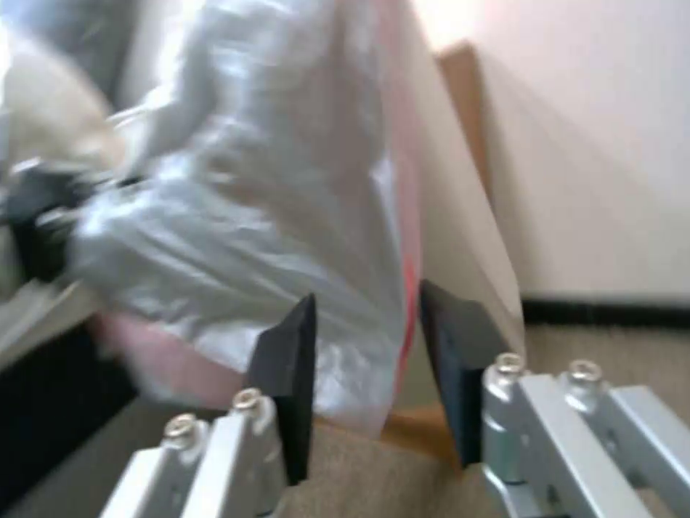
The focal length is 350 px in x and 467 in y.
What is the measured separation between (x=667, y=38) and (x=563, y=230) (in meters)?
0.251

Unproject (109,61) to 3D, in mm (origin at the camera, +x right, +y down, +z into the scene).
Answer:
(-469, -295, 696)

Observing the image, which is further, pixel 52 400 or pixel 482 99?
pixel 482 99

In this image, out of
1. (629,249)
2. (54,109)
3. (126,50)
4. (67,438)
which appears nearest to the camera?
(54,109)

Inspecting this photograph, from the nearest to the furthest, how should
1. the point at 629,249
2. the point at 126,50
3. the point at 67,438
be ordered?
the point at 67,438 < the point at 629,249 < the point at 126,50

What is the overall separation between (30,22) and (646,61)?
98.7 cm

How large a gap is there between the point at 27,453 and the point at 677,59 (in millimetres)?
988

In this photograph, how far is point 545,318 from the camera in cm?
69.8

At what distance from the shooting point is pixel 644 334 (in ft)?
1.946

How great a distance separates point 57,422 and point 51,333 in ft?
0.347

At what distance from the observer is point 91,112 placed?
0.490 m

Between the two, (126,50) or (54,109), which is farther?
(126,50)

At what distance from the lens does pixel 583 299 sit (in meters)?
0.658

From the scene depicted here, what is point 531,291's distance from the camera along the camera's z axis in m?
0.709

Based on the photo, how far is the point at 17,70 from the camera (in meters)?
0.408

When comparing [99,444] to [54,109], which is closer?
[54,109]

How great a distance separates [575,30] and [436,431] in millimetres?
507

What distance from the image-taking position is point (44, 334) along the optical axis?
472mm

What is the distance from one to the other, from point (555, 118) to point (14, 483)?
0.906 m

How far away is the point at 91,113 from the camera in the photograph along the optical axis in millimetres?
491

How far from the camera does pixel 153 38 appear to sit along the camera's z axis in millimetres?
714

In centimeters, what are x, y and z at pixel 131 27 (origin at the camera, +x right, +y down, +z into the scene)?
(-43.0, -35.0, 70.6)

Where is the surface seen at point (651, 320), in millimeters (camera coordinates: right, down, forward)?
(531, 80, 599)
